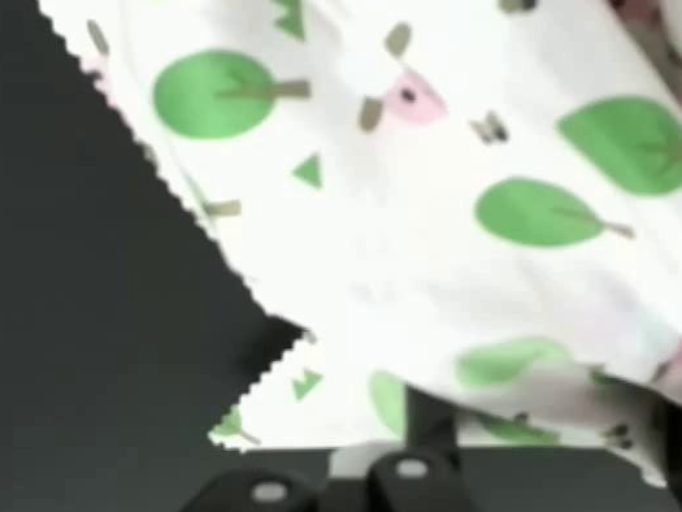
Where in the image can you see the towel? [518, 116]
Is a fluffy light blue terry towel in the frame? No.
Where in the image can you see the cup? No cup visible.
